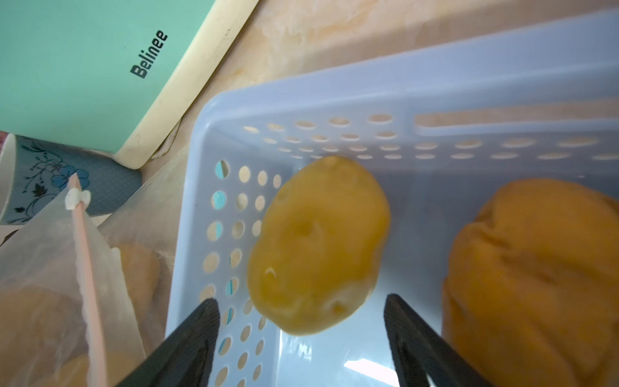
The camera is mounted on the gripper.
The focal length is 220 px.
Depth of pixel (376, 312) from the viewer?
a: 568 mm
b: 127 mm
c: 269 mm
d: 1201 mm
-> b
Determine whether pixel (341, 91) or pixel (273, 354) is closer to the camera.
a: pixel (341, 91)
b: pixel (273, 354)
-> a
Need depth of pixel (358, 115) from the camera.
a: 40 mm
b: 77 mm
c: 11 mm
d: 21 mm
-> b
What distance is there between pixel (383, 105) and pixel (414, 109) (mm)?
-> 10 mm
